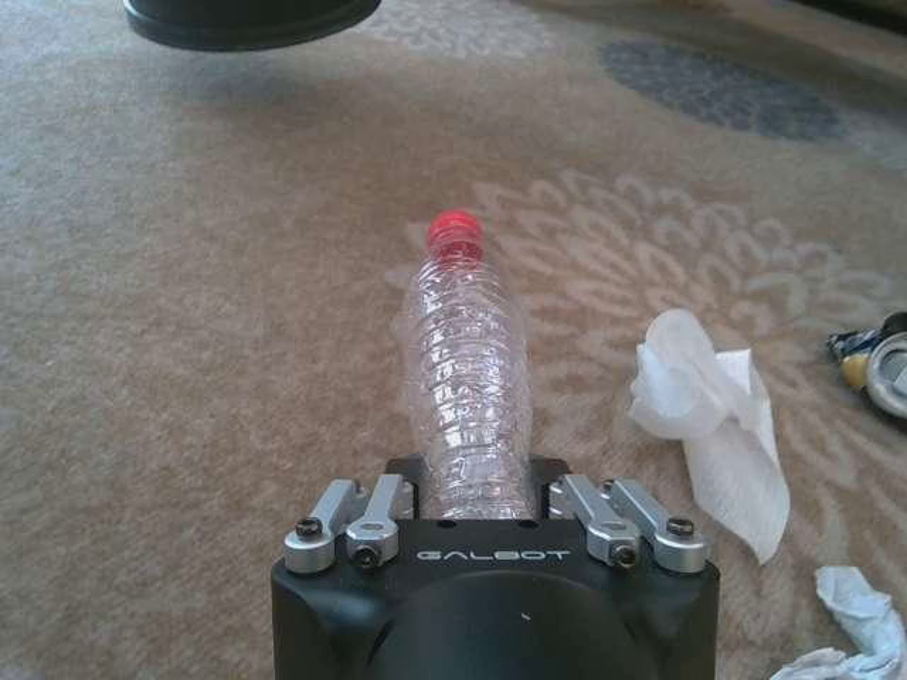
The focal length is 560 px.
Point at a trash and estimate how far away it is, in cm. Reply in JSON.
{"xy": [700, 397], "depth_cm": 26.3}
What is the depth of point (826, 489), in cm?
28.7
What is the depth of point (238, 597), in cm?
20.3
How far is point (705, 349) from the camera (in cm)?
27.5
